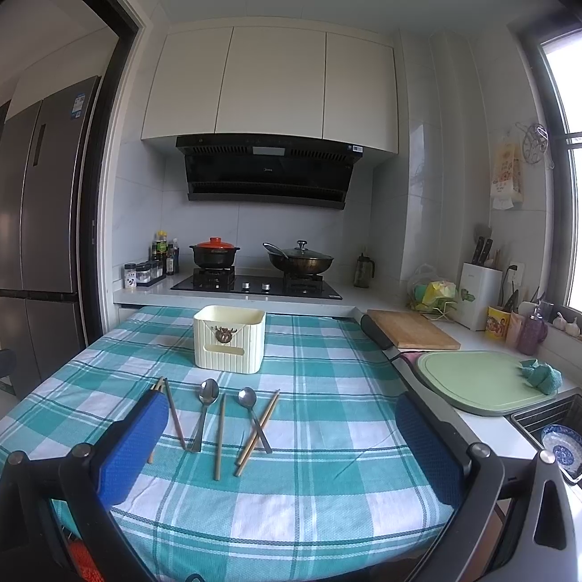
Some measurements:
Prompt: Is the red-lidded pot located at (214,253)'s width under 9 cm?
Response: No

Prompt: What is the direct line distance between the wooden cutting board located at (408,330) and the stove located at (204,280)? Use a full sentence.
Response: The distance from the wooden cutting board located at (408,330) to the stove located at (204,280) is 93 cm.

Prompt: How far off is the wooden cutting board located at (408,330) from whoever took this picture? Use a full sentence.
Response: The z-distance from the camera to the wooden cutting board located at (408,330) is 77 cm.

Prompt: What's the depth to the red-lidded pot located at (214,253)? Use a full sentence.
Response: The estimated depth of the red-lidded pot located at (214,253) from the camera is 125 cm.

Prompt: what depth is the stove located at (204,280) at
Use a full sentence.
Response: The stove located at (204,280) sits 128 cm from the camera.

